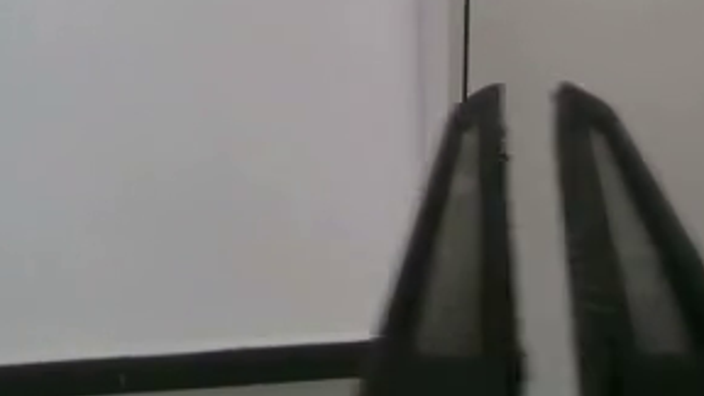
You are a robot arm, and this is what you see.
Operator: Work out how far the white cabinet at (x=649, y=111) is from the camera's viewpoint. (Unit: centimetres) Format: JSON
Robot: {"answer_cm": 50.8}
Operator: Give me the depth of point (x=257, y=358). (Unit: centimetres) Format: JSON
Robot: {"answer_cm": 112.5}
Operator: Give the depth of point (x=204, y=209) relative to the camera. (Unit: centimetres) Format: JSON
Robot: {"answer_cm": 96.2}
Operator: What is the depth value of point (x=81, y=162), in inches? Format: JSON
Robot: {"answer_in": 36.0}
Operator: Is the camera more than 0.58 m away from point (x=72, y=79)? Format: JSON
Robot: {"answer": true}
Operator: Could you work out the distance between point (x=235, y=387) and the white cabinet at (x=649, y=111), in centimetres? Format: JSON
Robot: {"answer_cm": 80.6}
